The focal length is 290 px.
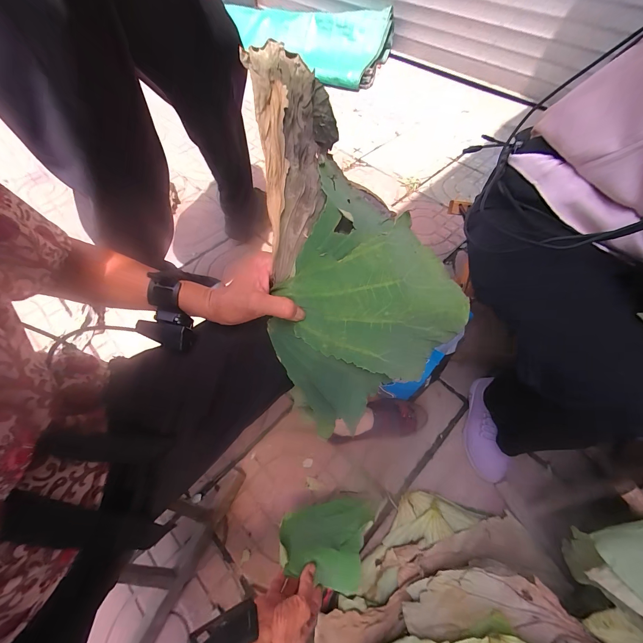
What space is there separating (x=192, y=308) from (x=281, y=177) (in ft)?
0.57

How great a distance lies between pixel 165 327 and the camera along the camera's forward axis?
0.35 m

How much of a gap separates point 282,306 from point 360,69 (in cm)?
218.4

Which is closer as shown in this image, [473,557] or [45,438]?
[45,438]

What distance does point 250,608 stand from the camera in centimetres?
33.1

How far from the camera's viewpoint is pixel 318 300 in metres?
0.31

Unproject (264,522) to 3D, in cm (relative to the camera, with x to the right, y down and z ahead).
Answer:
(-12.3, 42.9, 61.0)

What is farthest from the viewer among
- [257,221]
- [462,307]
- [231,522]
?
[257,221]

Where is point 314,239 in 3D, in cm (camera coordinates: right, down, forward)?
(-0.8, -8.6, 29.7)

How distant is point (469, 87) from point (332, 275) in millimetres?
1770

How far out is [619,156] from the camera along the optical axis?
369 mm

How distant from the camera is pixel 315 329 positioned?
0.33m

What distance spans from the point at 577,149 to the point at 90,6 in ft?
2.27

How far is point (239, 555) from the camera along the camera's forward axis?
579mm

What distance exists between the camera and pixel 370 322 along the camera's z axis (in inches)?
13.35

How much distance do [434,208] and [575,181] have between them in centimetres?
74.8

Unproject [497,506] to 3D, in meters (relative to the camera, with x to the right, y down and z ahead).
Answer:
(0.364, 0.385, 0.593)

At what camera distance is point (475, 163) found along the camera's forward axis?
1.28 metres

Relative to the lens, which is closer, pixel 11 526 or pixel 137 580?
pixel 11 526

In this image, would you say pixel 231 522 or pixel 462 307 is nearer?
pixel 462 307

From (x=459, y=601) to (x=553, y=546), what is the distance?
203 mm

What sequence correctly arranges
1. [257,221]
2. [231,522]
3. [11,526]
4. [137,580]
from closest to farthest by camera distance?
[11,526] < [137,580] < [231,522] < [257,221]

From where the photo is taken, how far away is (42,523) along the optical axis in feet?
0.77
